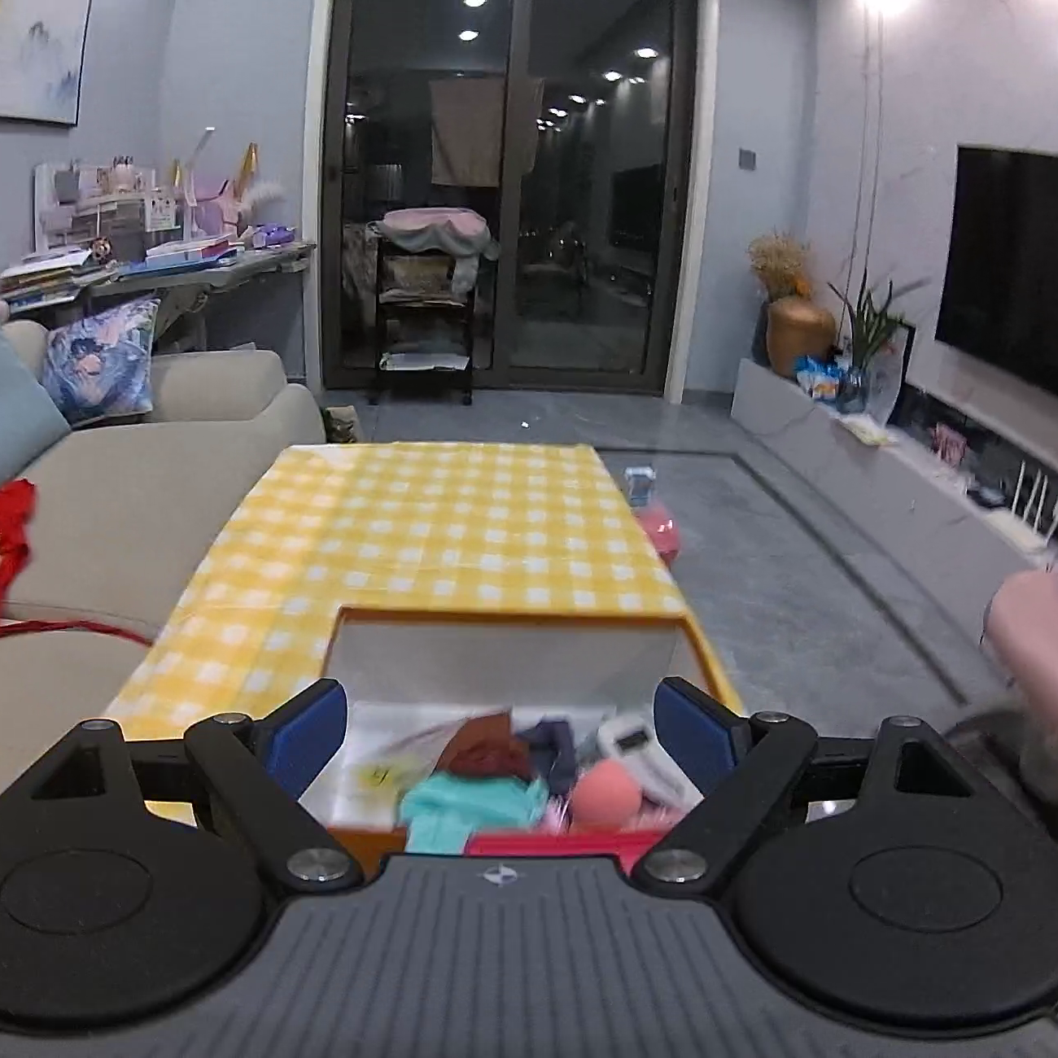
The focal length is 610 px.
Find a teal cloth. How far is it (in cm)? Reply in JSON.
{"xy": [453, 798], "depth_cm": 38.0}
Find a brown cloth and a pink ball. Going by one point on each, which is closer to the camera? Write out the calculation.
Brown cloth: at (485, 751), depth ≈ 44.8 cm
Pink ball: at (607, 795), depth ≈ 40.4 cm
Comparison: 40.4 < 44.8
Closer: pink ball
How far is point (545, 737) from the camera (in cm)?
48.7
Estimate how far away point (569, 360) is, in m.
2.83
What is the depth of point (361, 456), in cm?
101.8
